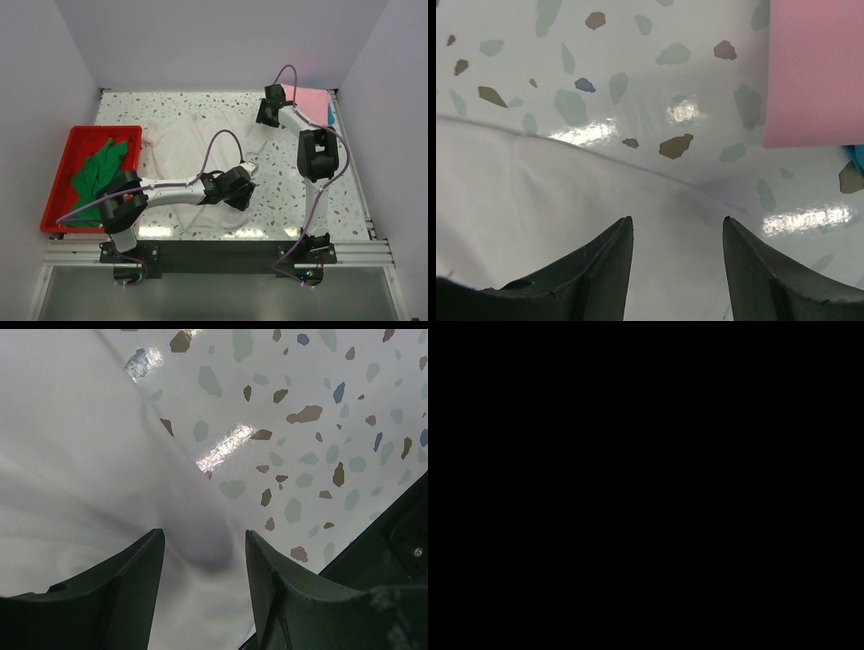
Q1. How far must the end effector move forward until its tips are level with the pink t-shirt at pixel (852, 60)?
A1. Approx. 1.0 inches

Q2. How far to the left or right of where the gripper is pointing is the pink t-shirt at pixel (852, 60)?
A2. 2.5 inches to the right

